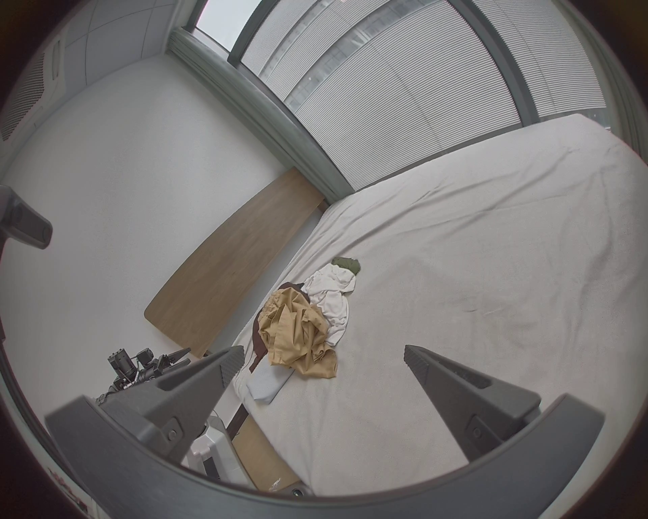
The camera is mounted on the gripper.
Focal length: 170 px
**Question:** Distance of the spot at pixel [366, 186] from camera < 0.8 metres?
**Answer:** No

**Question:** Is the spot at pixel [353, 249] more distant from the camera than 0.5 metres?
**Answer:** Yes

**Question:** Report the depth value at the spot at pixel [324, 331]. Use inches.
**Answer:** Around 18.2 inches

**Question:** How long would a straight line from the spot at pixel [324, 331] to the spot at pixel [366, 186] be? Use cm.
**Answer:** Around 122.0 centimetres

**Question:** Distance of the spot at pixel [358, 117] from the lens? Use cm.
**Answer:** Around 98.0 centimetres

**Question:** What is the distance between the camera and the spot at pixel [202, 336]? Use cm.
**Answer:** Around 78.9 centimetres

